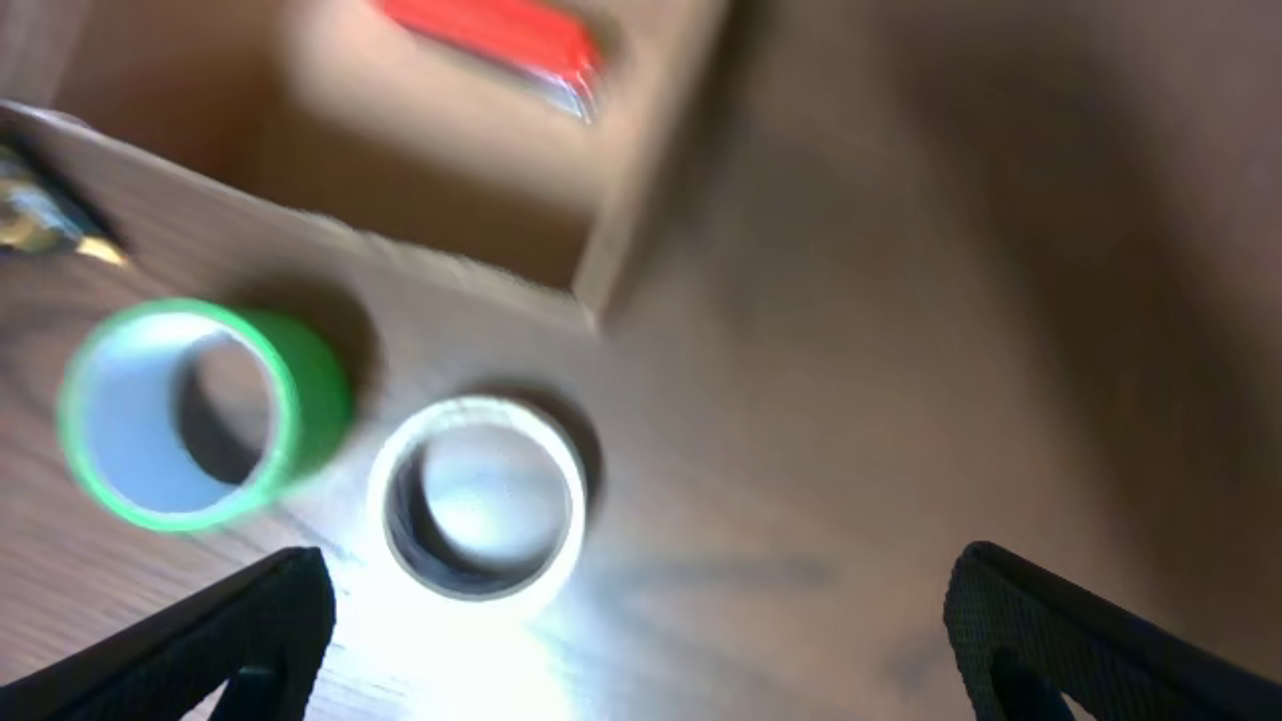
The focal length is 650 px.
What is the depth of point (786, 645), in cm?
29.3
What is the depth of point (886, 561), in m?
0.292
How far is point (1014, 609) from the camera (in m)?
0.079
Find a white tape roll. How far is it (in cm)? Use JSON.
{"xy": [461, 589], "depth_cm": 28.8}
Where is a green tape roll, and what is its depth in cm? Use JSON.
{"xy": [135, 469], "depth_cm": 26.1}
